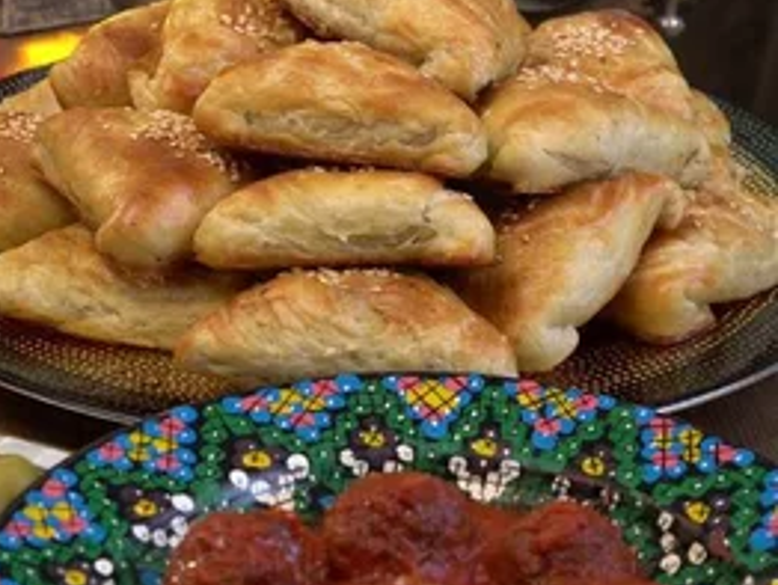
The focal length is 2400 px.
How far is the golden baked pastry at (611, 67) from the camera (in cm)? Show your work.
Endpoints: (530, 36), (690, 88)
Actual size ≈ 9.3 cm
Size in the image = √((690 - 530)² + (88 - 36)²) = 168 px
Depth = focal length · actual size / size in the image = 2400 · 9.3 / 168 = 132.9 cm
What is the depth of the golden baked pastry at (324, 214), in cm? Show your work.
Endpoints: (194, 233), (492, 225)
Actual size ≈ 14.4 cm
Size in the image = √((492 - 194)² + (233 - 225)²) = 298 px
Depth = focal length · actual size / size in the image = 2400 · 14.4 / 298 = 116.0 cm
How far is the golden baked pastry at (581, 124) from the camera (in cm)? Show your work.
Endpoints: (484, 131), (702, 131)
Actual size ≈ 11.0 cm
Size in the image = 702 - 484 = 218 px
Depth = focal length · actual size / size in the image = 2400 · 11.0 / 218 = 121.1 cm
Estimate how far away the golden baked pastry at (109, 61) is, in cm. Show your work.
Endpoints: (168, 0), (70, 108)
Actual size ≈ 8.2 cm
Size in the image = √((168 - 70)² + (108 - 0)²) = 146 px
Depth = focal length · actual size / size in the image = 2400 · 8.2 / 146 = 134.8 cm
